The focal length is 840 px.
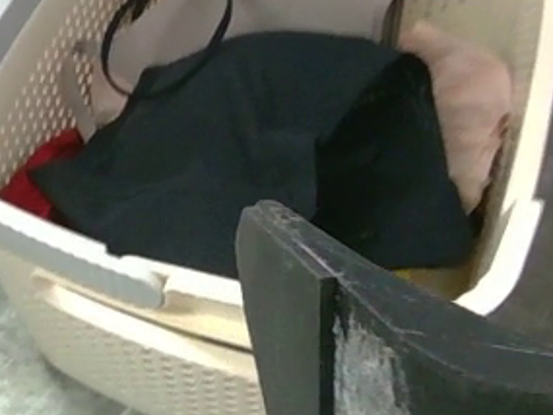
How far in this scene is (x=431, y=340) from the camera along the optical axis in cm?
8.8

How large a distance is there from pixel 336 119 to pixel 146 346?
135 mm

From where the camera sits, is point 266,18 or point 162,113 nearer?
point 162,113

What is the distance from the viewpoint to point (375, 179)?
43.3 centimetres

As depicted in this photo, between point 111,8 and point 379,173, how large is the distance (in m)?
0.217

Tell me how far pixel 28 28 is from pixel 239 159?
0.490 ft

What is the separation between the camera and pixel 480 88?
0.546m

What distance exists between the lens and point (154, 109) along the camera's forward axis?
16.90 inches

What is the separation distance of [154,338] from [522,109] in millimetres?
217

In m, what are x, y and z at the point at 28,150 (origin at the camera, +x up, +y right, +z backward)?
(0.032, -0.142, -0.470)

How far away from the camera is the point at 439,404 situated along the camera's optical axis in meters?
0.076

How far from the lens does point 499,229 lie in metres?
0.382

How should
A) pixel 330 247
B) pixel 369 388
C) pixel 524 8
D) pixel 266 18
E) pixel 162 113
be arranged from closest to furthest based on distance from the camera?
pixel 369 388, pixel 330 247, pixel 162 113, pixel 266 18, pixel 524 8

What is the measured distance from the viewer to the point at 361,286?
103mm

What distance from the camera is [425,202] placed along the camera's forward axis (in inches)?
16.75

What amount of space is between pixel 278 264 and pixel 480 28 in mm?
531

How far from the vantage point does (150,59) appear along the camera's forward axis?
0.490 m

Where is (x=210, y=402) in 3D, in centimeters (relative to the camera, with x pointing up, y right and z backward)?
(-9.5, -3.4, -42.9)

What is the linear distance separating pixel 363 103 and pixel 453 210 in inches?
2.62

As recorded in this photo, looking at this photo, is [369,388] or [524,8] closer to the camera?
[369,388]

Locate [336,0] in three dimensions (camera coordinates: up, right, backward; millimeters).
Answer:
(111, 31, -461)

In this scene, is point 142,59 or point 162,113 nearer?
point 162,113

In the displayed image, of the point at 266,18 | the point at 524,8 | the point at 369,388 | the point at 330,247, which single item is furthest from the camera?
the point at 524,8
